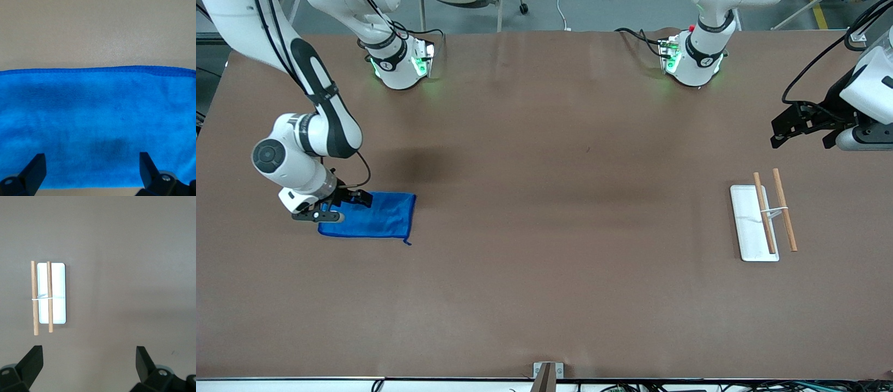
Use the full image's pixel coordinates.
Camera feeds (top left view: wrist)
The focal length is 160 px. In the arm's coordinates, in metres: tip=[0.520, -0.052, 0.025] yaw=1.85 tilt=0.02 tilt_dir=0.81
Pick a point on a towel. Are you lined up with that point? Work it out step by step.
Towel: pixel (90, 126)
Spot straight below the gripper: (93, 145)
Offset right in the image ≈ -0.003 m
Offset up in the image ≈ 0.023 m
Image right, in the arm's axes = (cos(yaw), sin(yaw)) = (cos(1.85), sin(1.85)) = (-0.276, 0.961)
Image up, in the arm's axes = (-sin(yaw), cos(yaw)) = (-0.961, -0.276)
Move = offset right · image right + offset up · image up = -0.003 · (-0.276, 0.961) + 0.023 · (-0.961, -0.276) = (-0.021, -0.009) m
Goal = tip + move = (0.520, -0.052) + (-0.021, -0.009) = (0.499, -0.061) m
Distance to move = √((-0.021)² + (-0.009)²) = 0.023 m
Lined up (within 0.02 m)? 0.023 ≥ 0.02, so no
